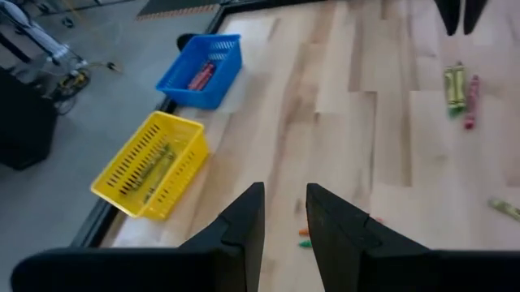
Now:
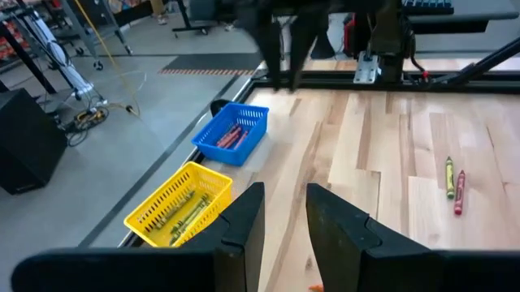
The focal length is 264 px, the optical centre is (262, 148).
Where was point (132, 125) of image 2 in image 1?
[117, 82]
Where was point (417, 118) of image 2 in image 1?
[419, 20]
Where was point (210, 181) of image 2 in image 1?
[182, 130]
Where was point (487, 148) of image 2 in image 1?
[507, 43]
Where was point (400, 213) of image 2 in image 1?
[401, 137]
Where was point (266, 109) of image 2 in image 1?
[238, 37]
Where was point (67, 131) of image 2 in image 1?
[54, 100]
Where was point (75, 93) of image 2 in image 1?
[51, 58]
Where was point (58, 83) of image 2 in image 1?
[30, 49]
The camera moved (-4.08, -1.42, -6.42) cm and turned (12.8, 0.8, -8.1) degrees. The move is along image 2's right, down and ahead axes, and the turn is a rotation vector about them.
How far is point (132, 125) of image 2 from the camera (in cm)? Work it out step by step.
In image 1: (117, 82)
Lens distortion: small
Without the rotation = (117, 82) rotated by (-12.8, -0.8, 8.1) degrees = (124, 123)
Shift in x = 124 - 132 = -8 px, too small to triangulate
Depth by eye ≈ 247.5 cm
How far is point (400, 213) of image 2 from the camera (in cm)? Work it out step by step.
In image 1: (401, 137)
Lens distortion: small
Without the rotation = (401, 137) rotated by (-12.8, -0.8, 8.1) degrees = (396, 216)
Shift in x = 396 - 400 = -4 px, too small to triangulate
Depth by eye ≈ 40.2 cm
